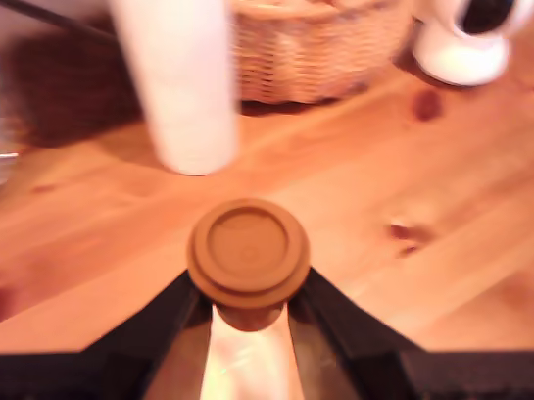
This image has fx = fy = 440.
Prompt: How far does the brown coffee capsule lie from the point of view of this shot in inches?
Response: 3.8 inches

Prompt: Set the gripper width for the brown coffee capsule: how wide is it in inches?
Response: 1.0 inches

